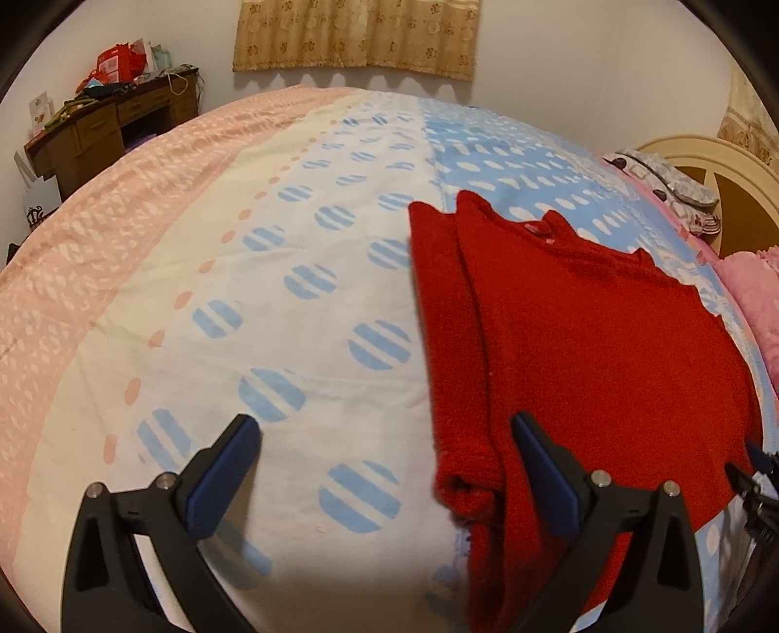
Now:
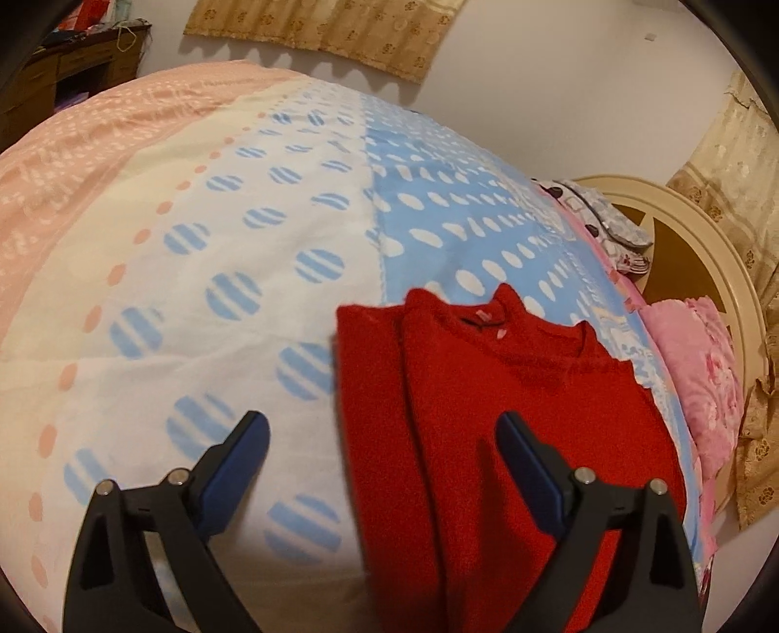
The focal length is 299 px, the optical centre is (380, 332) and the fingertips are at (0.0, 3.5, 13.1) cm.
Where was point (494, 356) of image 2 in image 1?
[539, 248]
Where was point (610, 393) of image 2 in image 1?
[672, 305]
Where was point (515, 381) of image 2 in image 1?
[562, 268]
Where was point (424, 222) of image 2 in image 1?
[481, 177]
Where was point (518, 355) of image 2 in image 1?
[565, 249]
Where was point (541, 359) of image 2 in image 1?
[587, 254]
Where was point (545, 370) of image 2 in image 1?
[593, 262]
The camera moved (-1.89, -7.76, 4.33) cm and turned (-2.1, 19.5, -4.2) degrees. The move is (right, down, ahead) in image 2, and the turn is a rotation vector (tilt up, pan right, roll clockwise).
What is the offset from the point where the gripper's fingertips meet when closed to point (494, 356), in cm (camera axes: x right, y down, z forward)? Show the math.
Match in image 1: (539, 248)
Lens distortion: too large to triangulate
Estimated depth ≈ 17.2 cm
Right of the camera ≈ 7.0 cm
Down from the camera ≈ 1.4 cm
From the fingertips = (right, down, depth) − fingertips = (7.0, 1.4, 17.2) − (0.0, 3.5, 13.1) = (7.0, -2.1, 4.1) cm
If I closed now, would that point be between the fingertips? no
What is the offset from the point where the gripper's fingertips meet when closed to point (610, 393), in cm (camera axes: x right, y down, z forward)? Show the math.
Match in image 1: (672, 305)
Lens distortion: too large to triangulate
Estimated depth ≈ 23.0 cm
Right of the camera ≈ 23.2 cm
Down from the camera ≈ 6.2 cm
From the fingertips = (right, down, depth) − fingertips = (23.2, 6.2, 23.0) − (0.0, 3.5, 13.1) = (23.2, 2.7, 9.9) cm
If I closed now, would that point be between the fingertips? no
